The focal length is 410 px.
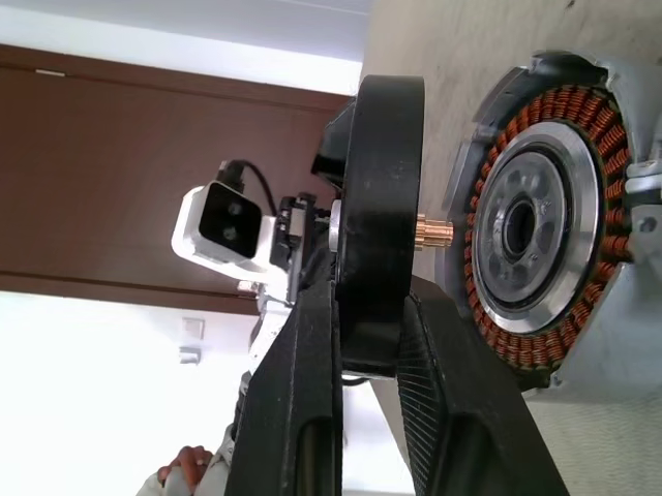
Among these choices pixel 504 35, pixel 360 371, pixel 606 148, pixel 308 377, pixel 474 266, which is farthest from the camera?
pixel 504 35

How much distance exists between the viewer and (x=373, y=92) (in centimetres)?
9.0

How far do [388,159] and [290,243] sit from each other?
0.593 feet

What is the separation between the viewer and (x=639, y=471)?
152mm

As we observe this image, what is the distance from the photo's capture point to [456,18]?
1.247 ft

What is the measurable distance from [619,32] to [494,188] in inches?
3.37

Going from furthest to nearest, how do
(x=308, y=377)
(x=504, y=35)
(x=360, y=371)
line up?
1. (x=504, y=35)
2. (x=360, y=371)
3. (x=308, y=377)

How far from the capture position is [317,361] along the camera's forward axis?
6.5cm

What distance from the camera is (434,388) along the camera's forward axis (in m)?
0.063

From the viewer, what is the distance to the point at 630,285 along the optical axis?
11.4cm

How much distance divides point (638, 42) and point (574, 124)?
64 millimetres

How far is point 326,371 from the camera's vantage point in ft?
0.206

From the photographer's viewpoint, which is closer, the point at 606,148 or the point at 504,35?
the point at 606,148

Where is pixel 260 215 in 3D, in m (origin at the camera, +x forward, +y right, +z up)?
(0.260, -0.042, 0.021)

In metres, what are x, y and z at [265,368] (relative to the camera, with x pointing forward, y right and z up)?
(0.067, -0.010, -0.020)

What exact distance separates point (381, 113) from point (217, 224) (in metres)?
0.167

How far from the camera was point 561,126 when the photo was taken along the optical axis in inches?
5.90

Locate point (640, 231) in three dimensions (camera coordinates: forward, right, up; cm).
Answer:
(11.1, 8.6, 0.4)

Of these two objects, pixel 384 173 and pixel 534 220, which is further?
pixel 534 220

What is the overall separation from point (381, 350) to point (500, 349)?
109 mm

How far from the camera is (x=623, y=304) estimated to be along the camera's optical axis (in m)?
0.116

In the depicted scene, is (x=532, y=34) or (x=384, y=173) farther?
(x=532, y=34)

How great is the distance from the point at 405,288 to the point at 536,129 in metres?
0.124
